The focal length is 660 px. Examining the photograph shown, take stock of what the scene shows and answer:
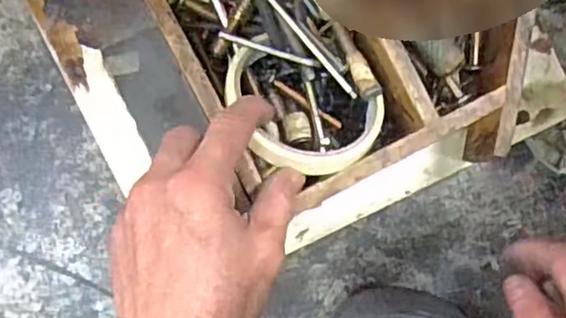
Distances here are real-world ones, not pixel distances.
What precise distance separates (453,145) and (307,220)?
0.357 ft

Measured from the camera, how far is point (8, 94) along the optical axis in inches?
17.13

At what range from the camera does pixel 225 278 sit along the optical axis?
10.81 inches

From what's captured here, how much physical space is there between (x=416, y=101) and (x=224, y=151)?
11.9cm

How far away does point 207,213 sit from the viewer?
0.913 feet

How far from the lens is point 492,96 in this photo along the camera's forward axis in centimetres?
36.0

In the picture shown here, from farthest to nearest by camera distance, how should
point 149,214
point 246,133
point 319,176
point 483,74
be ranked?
point 483,74, point 319,176, point 246,133, point 149,214

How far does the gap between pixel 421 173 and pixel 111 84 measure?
8.11 inches

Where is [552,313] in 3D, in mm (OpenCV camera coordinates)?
(157, 90, 372)

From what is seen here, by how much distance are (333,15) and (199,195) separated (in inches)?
5.88

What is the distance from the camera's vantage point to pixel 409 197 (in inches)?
17.41

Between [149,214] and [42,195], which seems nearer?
[149,214]

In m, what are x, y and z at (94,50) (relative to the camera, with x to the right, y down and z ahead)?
(-0.117, -0.067, 0.424)

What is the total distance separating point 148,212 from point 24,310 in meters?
0.19

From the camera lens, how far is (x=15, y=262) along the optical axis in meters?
0.43

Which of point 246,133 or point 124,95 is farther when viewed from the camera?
point 124,95

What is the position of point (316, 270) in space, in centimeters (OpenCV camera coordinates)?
(2.3, 7.4, 43.7)

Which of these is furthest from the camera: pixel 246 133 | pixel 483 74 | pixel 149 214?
pixel 483 74

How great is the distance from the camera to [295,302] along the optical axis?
0.44 meters

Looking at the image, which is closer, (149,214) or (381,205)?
(149,214)

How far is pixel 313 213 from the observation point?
0.43 meters

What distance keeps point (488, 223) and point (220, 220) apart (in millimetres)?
238

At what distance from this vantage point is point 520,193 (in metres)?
0.45
